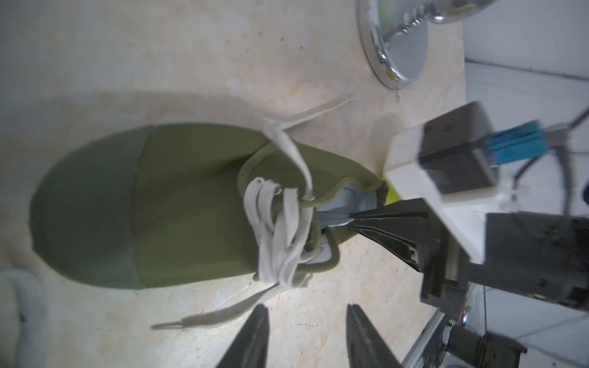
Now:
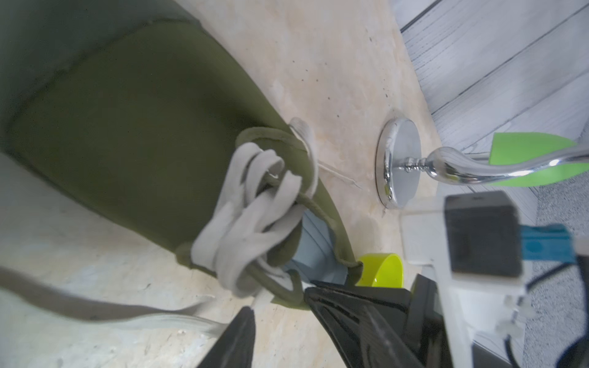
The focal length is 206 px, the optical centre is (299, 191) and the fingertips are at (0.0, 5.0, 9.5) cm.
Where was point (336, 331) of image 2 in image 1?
[383, 241]
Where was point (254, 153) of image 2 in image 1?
[256, 194]
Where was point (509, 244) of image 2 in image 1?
[478, 169]
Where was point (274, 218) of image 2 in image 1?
[293, 232]
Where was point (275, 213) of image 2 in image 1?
[292, 228]
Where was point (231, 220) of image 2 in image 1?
[269, 252]
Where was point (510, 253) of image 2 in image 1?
[481, 174]
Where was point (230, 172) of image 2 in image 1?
[249, 218]
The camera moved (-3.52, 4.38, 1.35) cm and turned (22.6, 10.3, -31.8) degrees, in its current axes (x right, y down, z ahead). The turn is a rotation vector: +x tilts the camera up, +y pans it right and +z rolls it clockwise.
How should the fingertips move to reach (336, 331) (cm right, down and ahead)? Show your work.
Match in image 1: (383, 241)
Lens distortion: small
With the camera's turn undone = (383, 241) rotated by (-22.6, -10.3, 31.8) degrees = (288, 370)
Disparity in x = 288 − 336 = -48 px
Pixels from centre = 288 − 299 = -11 px
Depth = (focal length × move right − pixels from centre × move ahead) / disparity = (206 × (-3.52) − (-11) × 1.35) / (-48) = (-725.12 − (-14.85)) / (-48) = -710.27 / (-48) = 14.8 cm
Right of the camera ≈ 2.7 cm
Down from the camera ≈ 9.4 cm
Offset = (right, down, depth) − fingertips = (2.7, 9.4, 14.8) − (0.0, 5.0, 9.5) = (2.7, 4.4, 5.3) cm
Is that point where the fingertips would close? no
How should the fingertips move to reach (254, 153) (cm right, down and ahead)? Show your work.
Match in image 1: (256, 194)
Lens distortion: small
With the camera's turn undone = (256, 194) rotated by (-22.6, -10.3, 31.8) degrees = (195, 240)
Disparity in y = 240 − 153 = 87 px
Pixels from centre = 240 − 191 = 49 px
Depth = (focal length × move down − pixels from centre × move ahead) / disparity = (206 × 4.38 − 49 × 1.35) / 87 = (902.28 − 66.15) / 87 = 836.13 / 87 = 9.6 cm
Right of the camera = (x − centre x) × depth / focal length = (254 − 299) × 9.6 / 206 = -2.1 cm
Down from the camera = (y − centre y) × depth / focal length = (153 − 191) × 9.6 / 206 = -1.8 cm
Offset = (right, down, depth) − fingertips = (-2.1, -1.8, 9.6) − (0.0, 5.0, 9.5) = (-2.1, -6.8, 0.1) cm
Is that point where the fingertips would close? no
